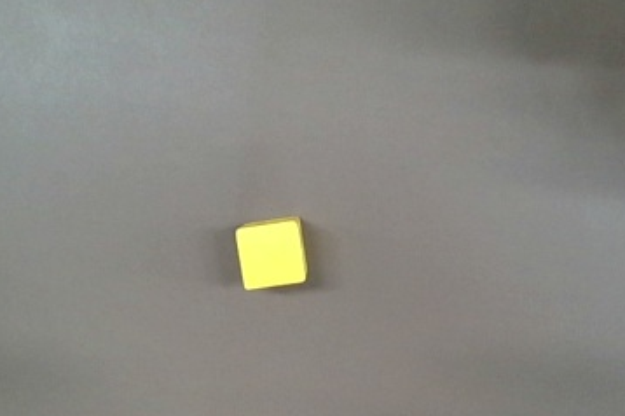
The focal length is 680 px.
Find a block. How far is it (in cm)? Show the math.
Pixel: (271, 245)
Opposite edges: (240, 258), (304, 248)
Size in the image = √((304 - 240)² + (258 - 248)²) = 65 px
Real size ≈ 5.1 cm
Distance = focal length · real size / size in the image = 680 · 5.1 / 65 = 53.4 cm
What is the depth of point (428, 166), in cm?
56.5
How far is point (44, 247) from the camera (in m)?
0.591
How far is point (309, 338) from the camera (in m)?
0.595
